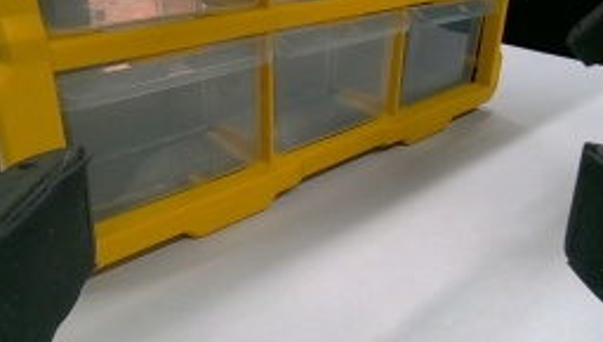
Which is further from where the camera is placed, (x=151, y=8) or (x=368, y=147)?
(x=368, y=147)

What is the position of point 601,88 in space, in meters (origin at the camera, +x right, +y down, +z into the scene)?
(0.303, -0.084, 0.526)

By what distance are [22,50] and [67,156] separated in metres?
0.127

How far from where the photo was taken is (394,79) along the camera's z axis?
374 mm

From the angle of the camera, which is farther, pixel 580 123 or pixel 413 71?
pixel 580 123

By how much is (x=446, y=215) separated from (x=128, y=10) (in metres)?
0.214

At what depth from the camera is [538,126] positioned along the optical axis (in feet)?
1.444

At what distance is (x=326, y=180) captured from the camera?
0.350 metres

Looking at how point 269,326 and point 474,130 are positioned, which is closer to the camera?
point 269,326

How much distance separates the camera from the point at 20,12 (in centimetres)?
18.4

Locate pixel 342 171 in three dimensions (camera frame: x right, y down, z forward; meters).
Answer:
(0.028, -0.001, 0.362)

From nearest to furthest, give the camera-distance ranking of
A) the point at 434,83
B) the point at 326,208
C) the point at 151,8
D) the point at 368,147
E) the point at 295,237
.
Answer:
the point at 151,8 < the point at 295,237 < the point at 326,208 < the point at 368,147 < the point at 434,83

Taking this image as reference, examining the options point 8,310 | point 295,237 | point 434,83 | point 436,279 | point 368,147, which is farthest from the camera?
point 434,83

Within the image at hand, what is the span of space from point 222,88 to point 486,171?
200mm

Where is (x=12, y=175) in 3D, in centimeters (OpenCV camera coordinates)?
(-4.7, 0.1, 8.2)

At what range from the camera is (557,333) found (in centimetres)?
23.5

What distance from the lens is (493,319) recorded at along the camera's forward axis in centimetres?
24.2

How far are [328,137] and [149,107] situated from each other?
0.138m

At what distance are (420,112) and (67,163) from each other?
0.343 metres

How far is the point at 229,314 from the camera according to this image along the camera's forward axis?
23.8 centimetres

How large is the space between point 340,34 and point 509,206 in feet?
0.492

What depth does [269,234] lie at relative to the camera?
294mm

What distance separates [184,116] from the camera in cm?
27.0
